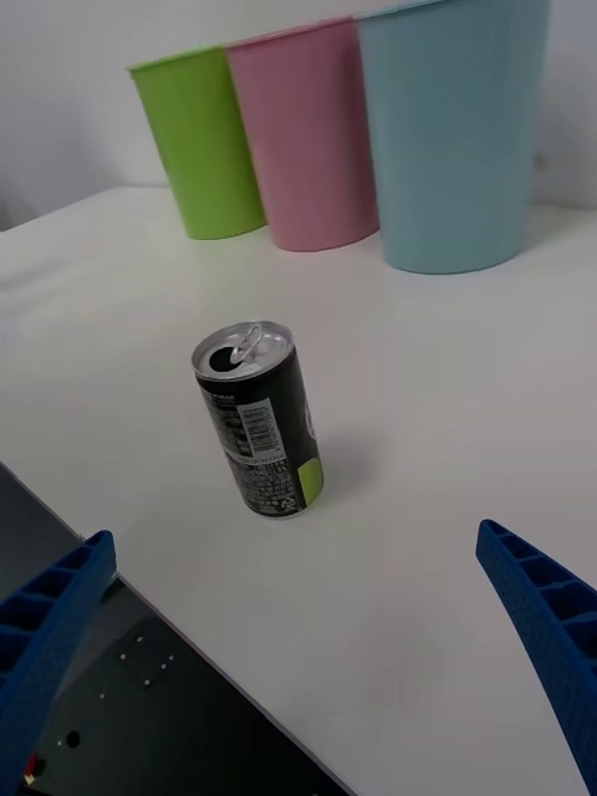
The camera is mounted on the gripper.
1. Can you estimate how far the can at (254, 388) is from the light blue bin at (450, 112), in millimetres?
Around 329 millimetres.
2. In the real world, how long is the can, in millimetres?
Around 111 millimetres.
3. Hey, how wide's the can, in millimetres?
Around 48 millimetres.
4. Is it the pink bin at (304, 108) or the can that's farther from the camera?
The pink bin.
